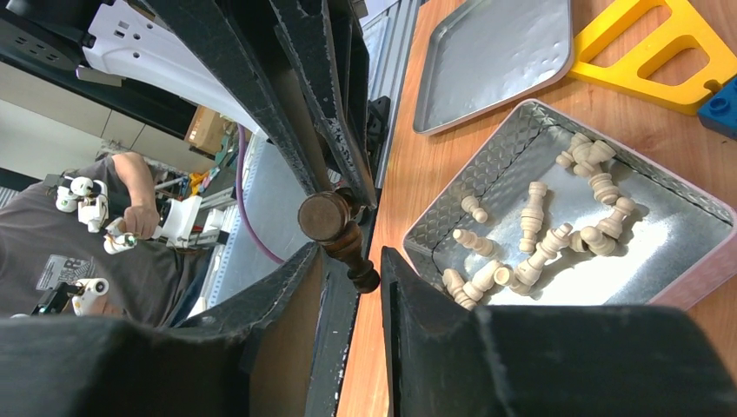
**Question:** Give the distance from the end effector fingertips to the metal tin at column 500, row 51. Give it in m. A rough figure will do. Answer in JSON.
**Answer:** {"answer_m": 0.34}

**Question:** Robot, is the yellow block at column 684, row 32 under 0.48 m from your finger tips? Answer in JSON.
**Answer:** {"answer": true}

